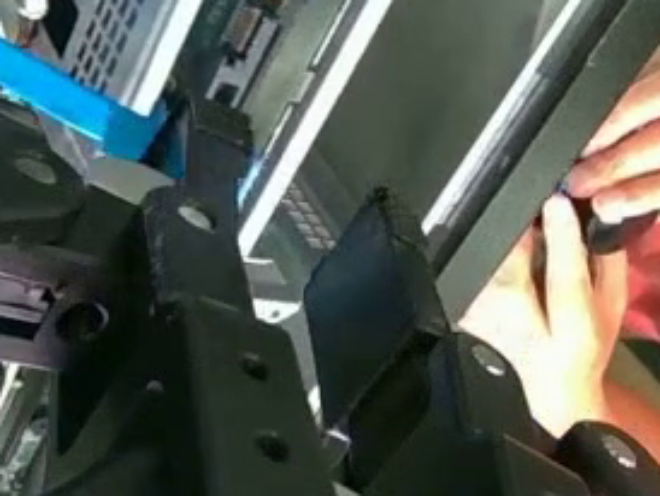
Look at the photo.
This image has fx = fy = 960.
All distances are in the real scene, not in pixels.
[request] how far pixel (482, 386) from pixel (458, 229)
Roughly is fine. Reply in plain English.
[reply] roughly 5 in
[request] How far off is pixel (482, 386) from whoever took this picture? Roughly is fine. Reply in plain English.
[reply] That's 5 in.
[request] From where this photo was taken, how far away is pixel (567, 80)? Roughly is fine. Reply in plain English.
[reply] About 9 in.
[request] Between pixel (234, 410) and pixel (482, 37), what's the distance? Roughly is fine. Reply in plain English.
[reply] Approximately 8 in.
